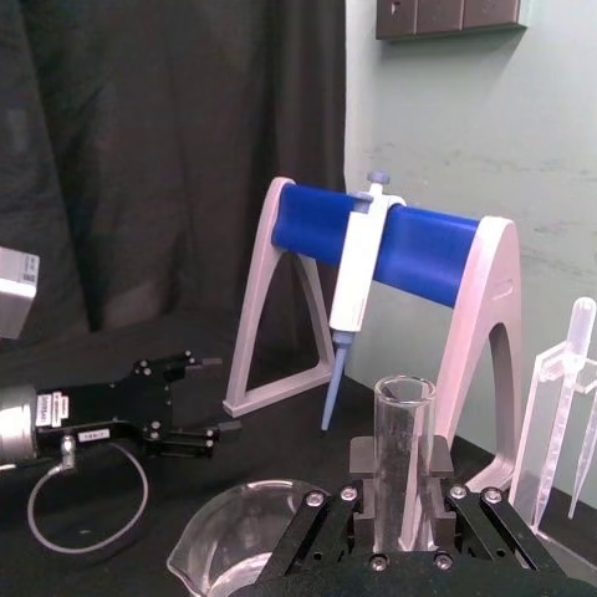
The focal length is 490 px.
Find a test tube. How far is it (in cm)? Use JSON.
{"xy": [409, 481], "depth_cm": 14.3}
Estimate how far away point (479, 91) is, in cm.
75.9
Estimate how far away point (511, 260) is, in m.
0.369
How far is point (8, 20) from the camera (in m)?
0.598
